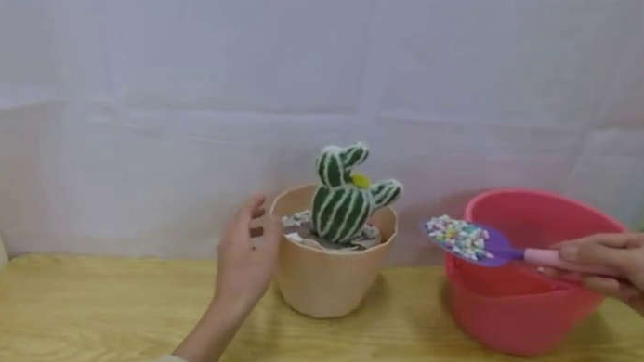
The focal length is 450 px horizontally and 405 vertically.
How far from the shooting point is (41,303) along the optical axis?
59.1 cm

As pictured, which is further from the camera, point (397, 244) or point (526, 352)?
point (397, 244)

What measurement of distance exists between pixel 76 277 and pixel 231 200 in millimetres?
261

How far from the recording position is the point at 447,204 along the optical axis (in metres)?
0.713

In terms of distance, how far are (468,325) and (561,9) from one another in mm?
444

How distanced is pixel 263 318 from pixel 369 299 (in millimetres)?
164

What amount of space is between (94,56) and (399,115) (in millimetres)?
389

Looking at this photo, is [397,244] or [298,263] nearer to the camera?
[298,263]

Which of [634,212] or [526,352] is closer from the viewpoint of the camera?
[526,352]

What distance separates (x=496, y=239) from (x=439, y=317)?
202mm

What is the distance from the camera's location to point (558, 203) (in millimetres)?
621

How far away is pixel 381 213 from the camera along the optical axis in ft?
2.180

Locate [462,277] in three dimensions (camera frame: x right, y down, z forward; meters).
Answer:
(0.185, 0.140, 0.595)

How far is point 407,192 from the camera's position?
693mm

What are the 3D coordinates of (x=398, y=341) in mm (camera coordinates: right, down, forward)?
(106, 242, 605)

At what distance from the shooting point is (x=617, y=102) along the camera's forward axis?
64.0 centimetres

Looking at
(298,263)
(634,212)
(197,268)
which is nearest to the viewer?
(298,263)

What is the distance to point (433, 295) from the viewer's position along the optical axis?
699mm

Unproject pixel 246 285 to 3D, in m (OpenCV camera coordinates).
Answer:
(-0.080, 0.121, 0.463)

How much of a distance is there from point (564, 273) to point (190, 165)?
0.479 metres

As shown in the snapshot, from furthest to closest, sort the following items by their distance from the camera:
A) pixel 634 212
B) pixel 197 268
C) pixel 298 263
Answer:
pixel 634 212
pixel 197 268
pixel 298 263

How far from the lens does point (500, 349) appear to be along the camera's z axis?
24.02 inches

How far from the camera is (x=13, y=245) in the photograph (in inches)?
25.46
